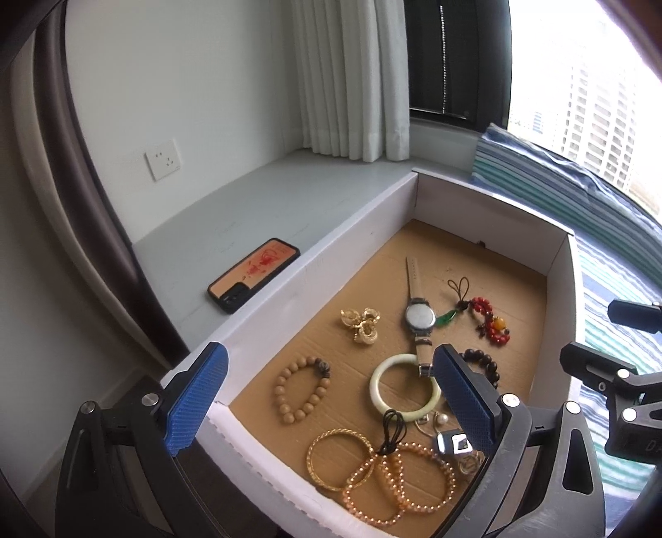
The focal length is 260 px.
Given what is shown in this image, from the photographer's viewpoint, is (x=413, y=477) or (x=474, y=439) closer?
(x=474, y=439)

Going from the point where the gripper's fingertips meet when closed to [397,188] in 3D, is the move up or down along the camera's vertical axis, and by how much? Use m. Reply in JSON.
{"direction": "up", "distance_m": 0.168}

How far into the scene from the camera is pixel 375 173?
2.163 feet

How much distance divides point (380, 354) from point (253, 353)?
0.14 m

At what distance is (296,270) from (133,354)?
2.527ft

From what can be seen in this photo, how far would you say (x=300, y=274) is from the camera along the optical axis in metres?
0.27

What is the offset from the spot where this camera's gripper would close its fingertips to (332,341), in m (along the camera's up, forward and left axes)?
(-0.047, 0.172, -0.005)

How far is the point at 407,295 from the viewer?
1.122 ft

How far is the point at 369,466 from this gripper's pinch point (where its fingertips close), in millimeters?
162

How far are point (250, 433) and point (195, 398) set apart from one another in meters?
0.19

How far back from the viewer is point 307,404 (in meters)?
0.24

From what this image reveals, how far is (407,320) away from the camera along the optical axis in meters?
0.30

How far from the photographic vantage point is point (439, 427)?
209 mm

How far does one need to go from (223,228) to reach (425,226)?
0.42 m

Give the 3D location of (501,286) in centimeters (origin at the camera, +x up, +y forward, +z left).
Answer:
(-1.9, 33.1, -26.9)

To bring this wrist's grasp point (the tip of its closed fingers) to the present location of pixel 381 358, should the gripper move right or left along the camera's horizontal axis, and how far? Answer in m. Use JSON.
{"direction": "right", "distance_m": 0.061}

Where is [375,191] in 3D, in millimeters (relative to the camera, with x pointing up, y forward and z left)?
(195, 579, -111)

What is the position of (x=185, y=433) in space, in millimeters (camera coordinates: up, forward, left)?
(-54, 64, 48)

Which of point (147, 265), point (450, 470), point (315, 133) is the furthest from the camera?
point (315, 133)

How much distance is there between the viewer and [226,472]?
0.13 m

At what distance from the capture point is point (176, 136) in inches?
20.80

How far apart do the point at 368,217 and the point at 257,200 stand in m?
0.38

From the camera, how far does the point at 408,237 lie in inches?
17.03

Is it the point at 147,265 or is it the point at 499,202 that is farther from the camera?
the point at 147,265

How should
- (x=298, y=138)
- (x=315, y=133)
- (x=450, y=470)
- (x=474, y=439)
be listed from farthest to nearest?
(x=298, y=138)
(x=315, y=133)
(x=450, y=470)
(x=474, y=439)

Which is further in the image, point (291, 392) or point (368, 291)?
point (368, 291)

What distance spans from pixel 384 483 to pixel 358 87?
821 millimetres
